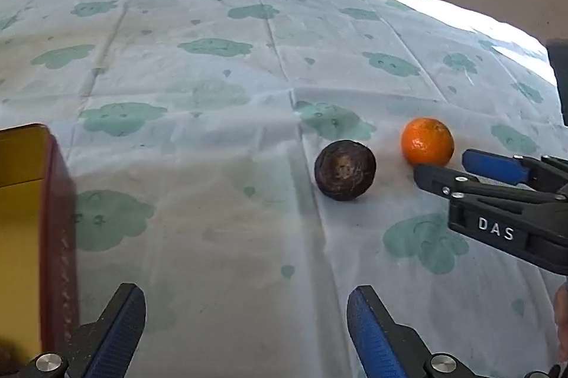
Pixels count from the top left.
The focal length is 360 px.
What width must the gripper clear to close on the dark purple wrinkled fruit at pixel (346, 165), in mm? I'd say 37 millimeters.
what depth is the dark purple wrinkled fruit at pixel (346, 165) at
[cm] It's 22 centimeters away.
